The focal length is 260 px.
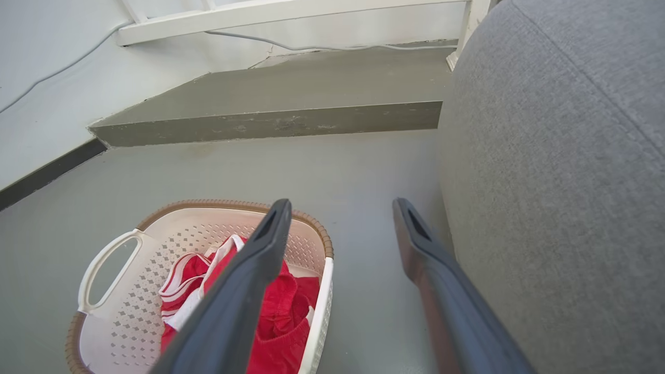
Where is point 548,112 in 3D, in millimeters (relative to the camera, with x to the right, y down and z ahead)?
(137, -47, 158)

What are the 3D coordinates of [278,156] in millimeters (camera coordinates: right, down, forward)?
(-127, -70, 595)

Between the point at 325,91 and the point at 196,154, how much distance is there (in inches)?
14.38

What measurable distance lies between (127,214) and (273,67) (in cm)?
54.0

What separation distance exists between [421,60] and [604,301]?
2.225 ft

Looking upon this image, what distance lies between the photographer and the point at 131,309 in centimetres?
32.8

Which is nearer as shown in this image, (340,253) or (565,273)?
(565,273)

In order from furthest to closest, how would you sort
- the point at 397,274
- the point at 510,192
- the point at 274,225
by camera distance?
the point at 397,274 > the point at 510,192 > the point at 274,225

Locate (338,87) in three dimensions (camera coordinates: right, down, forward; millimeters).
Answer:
(14, -243, 623)

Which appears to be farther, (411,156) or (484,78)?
(411,156)

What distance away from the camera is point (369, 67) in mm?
670

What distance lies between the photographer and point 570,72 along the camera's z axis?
0.505 ft

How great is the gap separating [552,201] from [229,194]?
52.9 cm

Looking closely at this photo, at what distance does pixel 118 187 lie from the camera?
61.4 cm

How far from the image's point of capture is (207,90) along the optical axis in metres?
0.718

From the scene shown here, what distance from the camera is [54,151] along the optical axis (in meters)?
0.651

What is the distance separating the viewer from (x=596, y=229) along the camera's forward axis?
116 millimetres

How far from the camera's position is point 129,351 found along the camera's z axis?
0.304 meters

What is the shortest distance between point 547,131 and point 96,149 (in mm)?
991

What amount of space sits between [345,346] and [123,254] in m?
0.456

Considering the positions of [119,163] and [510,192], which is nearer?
[510,192]

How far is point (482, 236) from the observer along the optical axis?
0.215 m

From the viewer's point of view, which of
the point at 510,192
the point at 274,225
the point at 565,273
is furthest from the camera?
the point at 510,192
